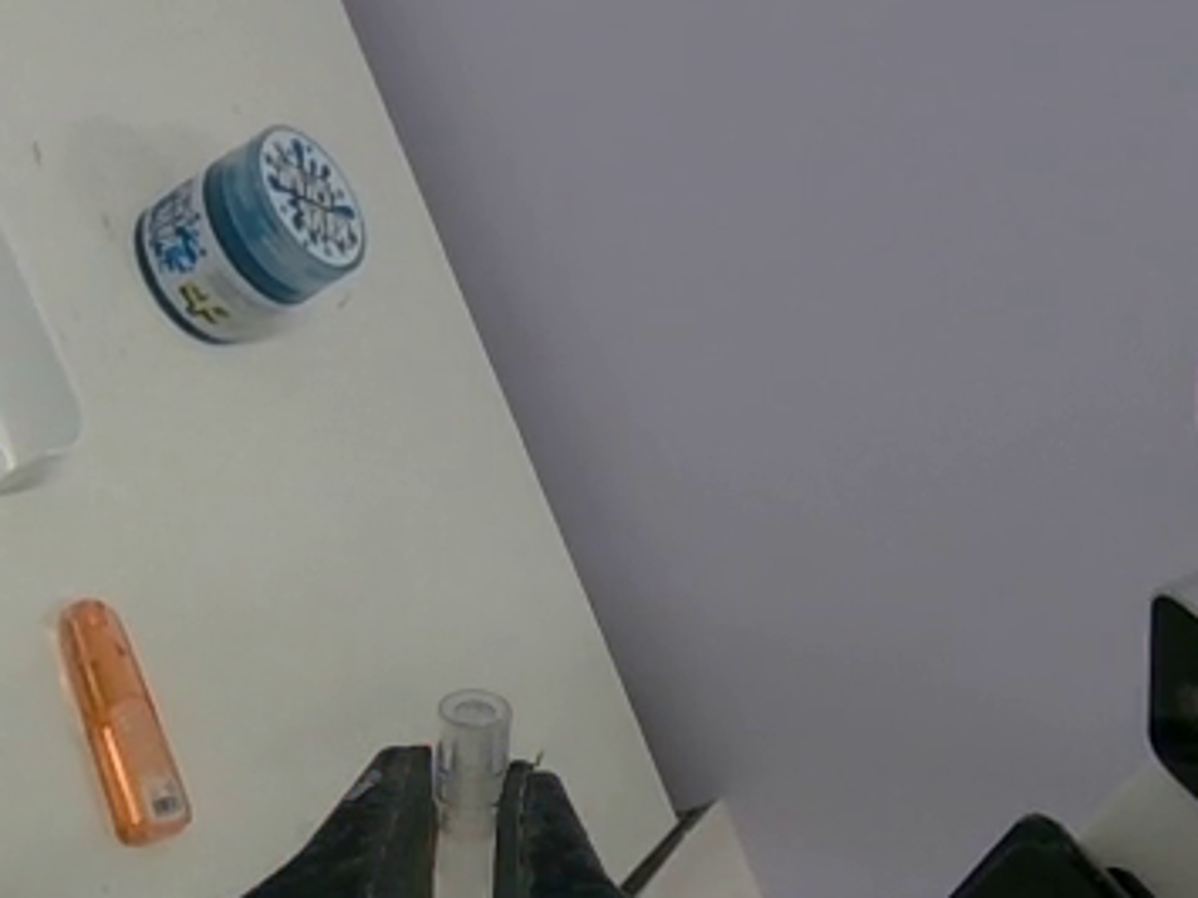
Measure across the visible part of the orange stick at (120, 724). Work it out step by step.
True size ≈ 8.3 cm
Opposite edges: (80, 603), (158, 837)
Apparent size = sqrt((158 - 80)^2 + (837 - 603)^2) = 247 px
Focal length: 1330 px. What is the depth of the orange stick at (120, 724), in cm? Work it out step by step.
Distance = focal length * true size / apparent size = 1330 * 8.3 / 247 = 44.7 cm
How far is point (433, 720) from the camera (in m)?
0.61
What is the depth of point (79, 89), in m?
0.54
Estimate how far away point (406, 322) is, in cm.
69.7
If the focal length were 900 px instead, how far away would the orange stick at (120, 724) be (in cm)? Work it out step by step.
Distance = focal length * true size / apparent size = 900 * 8.3 / 247 = 30.2 cm
